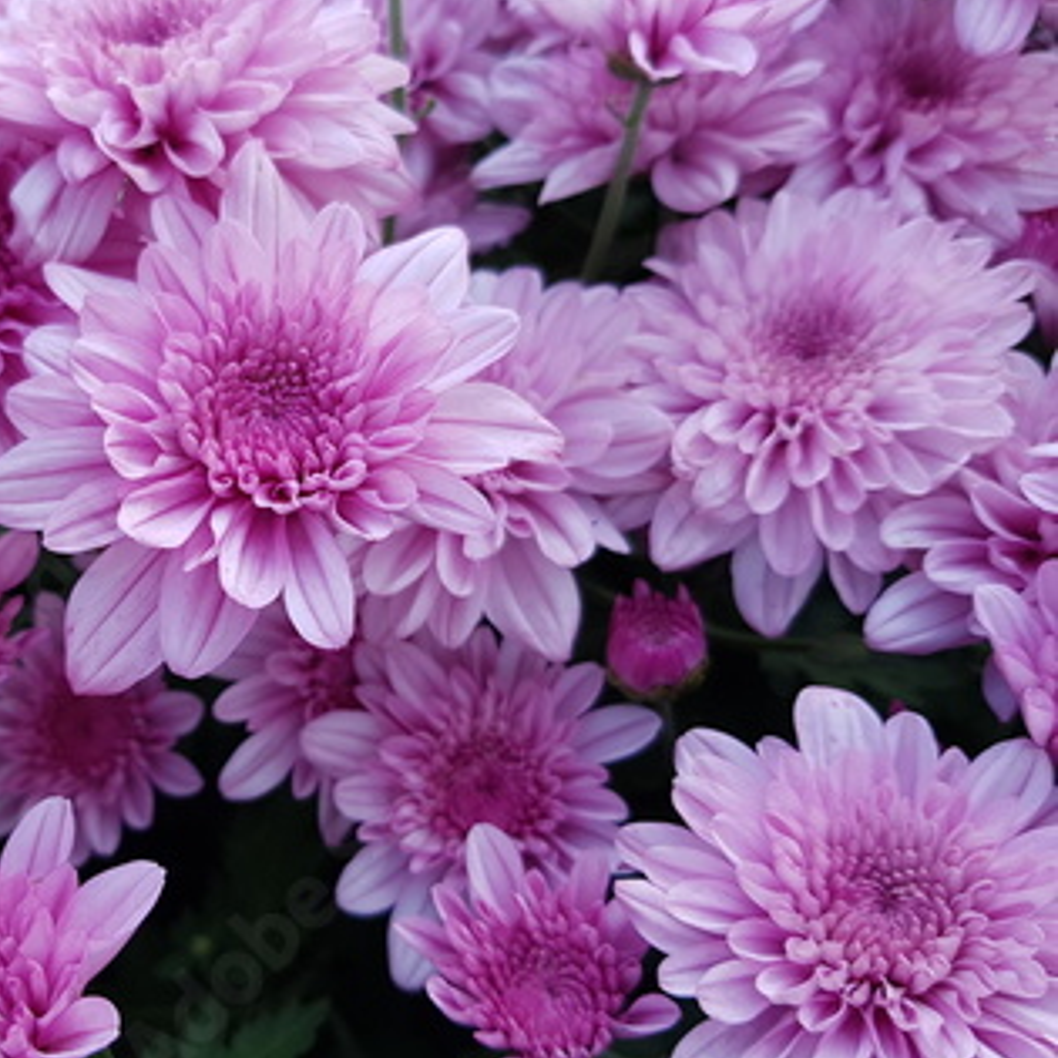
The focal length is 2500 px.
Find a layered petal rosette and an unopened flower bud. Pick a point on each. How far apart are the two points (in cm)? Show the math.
Layered petal rosette: pixel (256, 424), depth ≈ 30.4 cm
Unopened flower bud: pixel (656, 643), depth ≈ 33.0 cm
Difference in the image plane ≈ 6.0 cm
Depth difference = 33.0 - 30.4 = 2.6 cm
Straight-line distance = √(difference in the image plane² + depth difference²) = √(6.0² + 2.6²) = 6.5 cm
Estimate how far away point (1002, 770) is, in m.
0.306
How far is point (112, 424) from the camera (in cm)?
29.9
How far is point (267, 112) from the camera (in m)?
0.322
